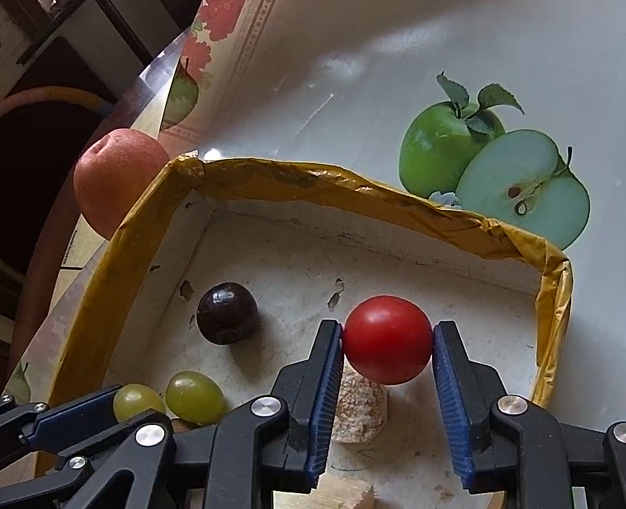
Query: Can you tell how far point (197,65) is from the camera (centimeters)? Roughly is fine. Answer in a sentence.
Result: The range from the camera to point (197,65) is 25 cm.
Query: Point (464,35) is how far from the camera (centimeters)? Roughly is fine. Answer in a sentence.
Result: Relative to the camera, point (464,35) sits at a depth of 17 cm.
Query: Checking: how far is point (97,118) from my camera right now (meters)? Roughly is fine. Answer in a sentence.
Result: Seen from the camera, point (97,118) lies at a depth of 1.03 m.
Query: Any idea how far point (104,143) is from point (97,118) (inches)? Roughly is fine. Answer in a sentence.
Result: A straight line from point (104,143) to point (97,118) would be 41 in long.
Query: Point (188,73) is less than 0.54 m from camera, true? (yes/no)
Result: yes
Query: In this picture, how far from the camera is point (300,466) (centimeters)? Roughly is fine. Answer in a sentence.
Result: Measured from the camera, point (300,466) is 7 cm away.
